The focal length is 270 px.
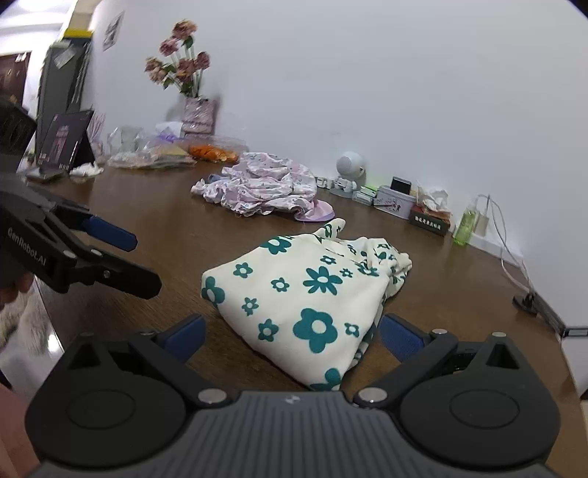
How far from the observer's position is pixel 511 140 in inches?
20.10

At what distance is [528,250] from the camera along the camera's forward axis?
1.796 ft

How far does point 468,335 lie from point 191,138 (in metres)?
1.012

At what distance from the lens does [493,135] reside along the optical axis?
536mm

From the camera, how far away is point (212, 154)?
2.957 feet

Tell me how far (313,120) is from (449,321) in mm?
745

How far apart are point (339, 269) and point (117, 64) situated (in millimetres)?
2416

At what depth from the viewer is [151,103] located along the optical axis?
1280 mm

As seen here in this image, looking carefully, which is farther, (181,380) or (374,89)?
(374,89)

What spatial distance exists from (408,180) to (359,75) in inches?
13.92

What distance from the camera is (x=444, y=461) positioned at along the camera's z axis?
3.3cm

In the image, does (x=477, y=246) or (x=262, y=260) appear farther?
(x=477, y=246)

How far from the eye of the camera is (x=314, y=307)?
188 mm

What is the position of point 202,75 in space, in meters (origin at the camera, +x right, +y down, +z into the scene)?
(-0.415, -0.791, 1.016)

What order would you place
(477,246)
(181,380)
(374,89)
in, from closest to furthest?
1. (181,380)
2. (477,246)
3. (374,89)

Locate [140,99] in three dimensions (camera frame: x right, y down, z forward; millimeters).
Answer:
(-970, -956, 1347)

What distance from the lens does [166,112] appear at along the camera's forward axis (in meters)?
1.215
